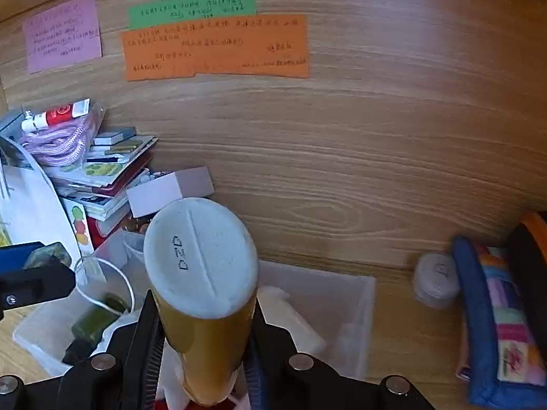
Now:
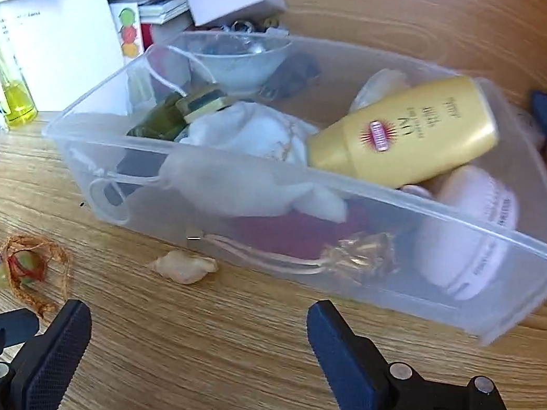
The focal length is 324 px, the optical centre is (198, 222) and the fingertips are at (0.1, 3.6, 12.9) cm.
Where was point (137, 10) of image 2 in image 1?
[84, 209]
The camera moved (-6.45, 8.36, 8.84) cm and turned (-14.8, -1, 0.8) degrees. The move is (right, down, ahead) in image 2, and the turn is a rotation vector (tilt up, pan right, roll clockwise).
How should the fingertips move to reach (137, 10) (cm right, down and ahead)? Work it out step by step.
Match in image 1: (84, 209)
Lens distortion: too large to triangulate
Depth by eye: about 22.4 cm
Right of the camera: about -5.1 cm
Down from the camera: about -17.6 cm
From the fingertips = (right, down, depth) - fingertips = (-5.1, -17.6, 22.4) - (0.1, 3.6, 12.9) = (-5.2, -21.2, 9.5) cm
Between the fingers? no
